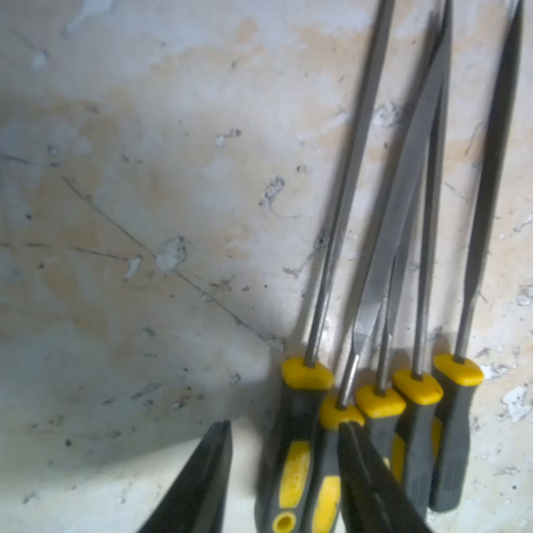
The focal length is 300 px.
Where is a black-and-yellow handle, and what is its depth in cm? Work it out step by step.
Pixel: (290, 447)
Opposite edges: (266, 442), (313, 452)
Size in pixels = sqrt((313 - 266)^2 + (452 - 442)^2) = 48 px
Physical size ≈ 1.6 cm
Depth = focal length * physical size / size in pixels = 300 * 1.6 / 48 = 10.0 cm
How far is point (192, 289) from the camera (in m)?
0.088
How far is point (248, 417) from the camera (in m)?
0.103
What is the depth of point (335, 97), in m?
0.086
